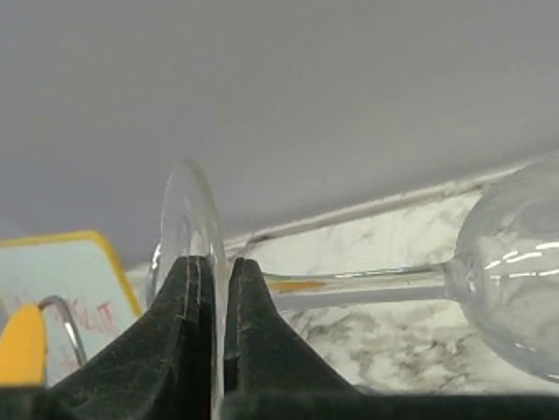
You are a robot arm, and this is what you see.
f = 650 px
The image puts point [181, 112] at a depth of 605 mm.
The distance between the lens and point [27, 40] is 546 mm.
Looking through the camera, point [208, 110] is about 595 mm away.
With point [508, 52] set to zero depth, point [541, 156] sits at 105 mm.
